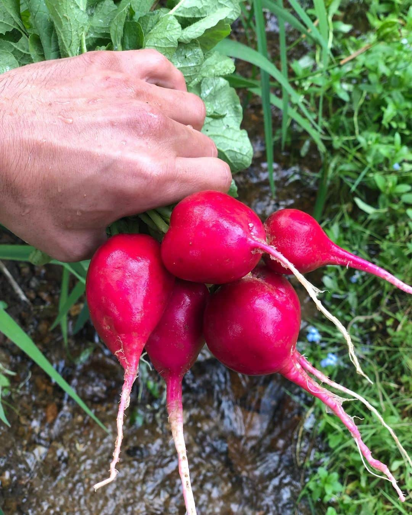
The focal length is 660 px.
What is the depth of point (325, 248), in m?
0.455
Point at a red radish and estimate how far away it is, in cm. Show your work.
Pixel: (127, 306)
Edge pixels: (113, 479), (131, 234)
Apparent size = sqrt((131 - 113)**2 + (479 - 234)**2) = 246 px
Physical size ~ 15.7 cm
Distance from the camera = focal length * physical size / apparent size = 660 * 15.7 / 246 = 42.1 cm
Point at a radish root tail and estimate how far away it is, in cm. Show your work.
Pixel: (316, 302)
Edge pixels: (262, 241), (372, 383)
Apparent size = sqrt((372 - 262)**2 + (383 - 241)**2) = 180 px
Physical size ~ 11.2 cm
Distance from the camera = focal length * physical size / apparent size = 660 * 11.2 / 180 = 41.1 cm
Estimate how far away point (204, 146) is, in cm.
47.3
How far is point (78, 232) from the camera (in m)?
0.454
